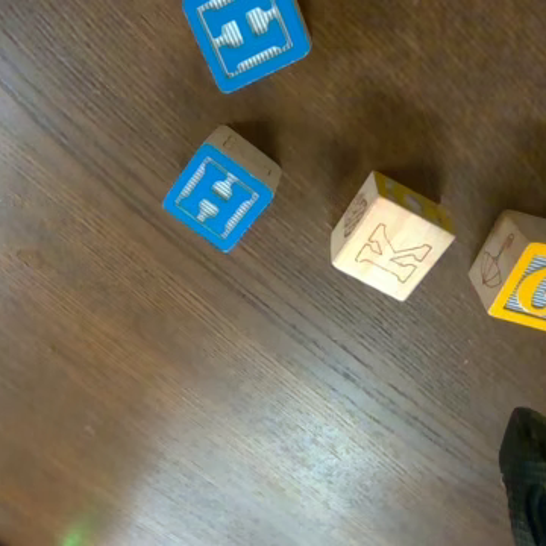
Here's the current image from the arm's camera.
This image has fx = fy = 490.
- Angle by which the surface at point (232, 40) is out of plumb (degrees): 71
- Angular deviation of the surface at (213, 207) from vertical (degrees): 85
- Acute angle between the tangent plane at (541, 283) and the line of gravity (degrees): 89
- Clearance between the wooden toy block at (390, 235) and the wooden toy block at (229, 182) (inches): 1.0
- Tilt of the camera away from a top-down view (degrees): 28
